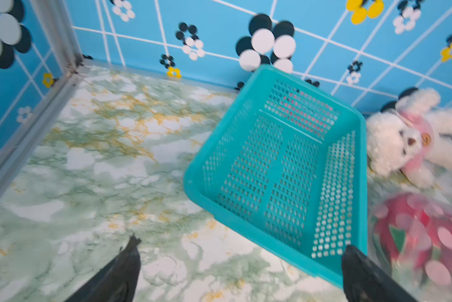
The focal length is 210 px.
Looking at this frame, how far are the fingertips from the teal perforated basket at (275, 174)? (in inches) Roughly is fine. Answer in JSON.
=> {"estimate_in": 14}
